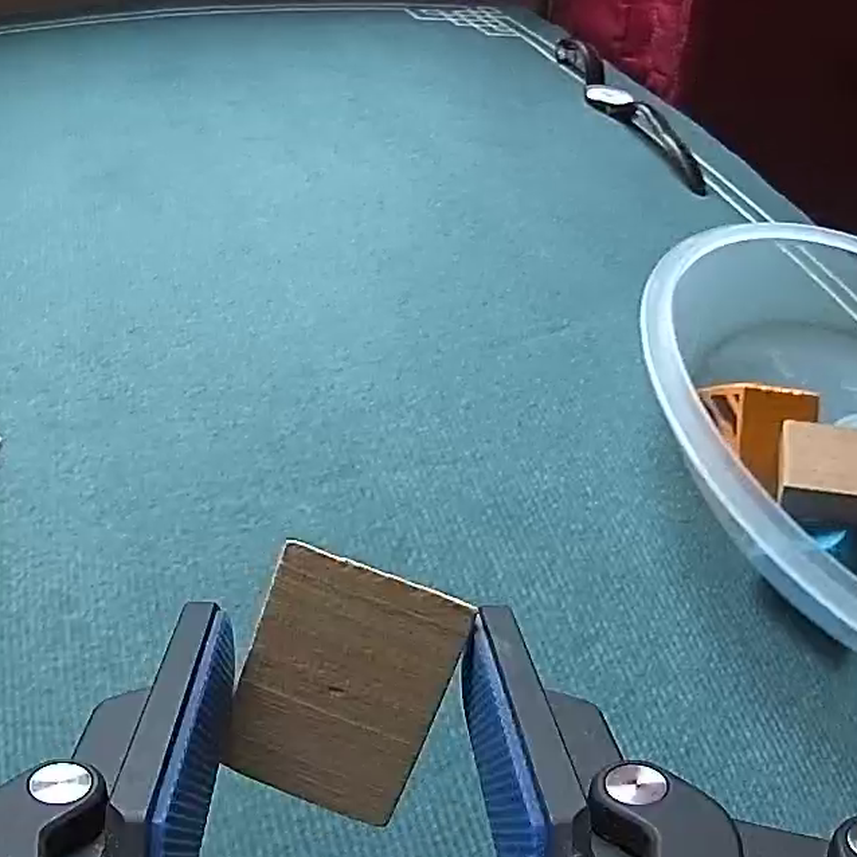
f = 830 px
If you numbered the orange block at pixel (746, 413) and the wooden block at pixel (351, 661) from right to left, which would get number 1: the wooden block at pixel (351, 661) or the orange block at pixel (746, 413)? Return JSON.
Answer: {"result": "the orange block"}
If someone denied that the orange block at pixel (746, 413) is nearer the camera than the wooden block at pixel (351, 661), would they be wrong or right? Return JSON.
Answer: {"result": "right"}
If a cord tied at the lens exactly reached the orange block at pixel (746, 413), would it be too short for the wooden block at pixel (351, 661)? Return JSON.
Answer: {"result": "no"}
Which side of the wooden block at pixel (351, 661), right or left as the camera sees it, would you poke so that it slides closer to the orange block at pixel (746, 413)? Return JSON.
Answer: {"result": "left"}
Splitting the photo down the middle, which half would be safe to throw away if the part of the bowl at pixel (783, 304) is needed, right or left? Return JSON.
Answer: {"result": "left"}
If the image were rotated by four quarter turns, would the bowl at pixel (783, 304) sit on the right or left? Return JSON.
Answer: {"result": "right"}
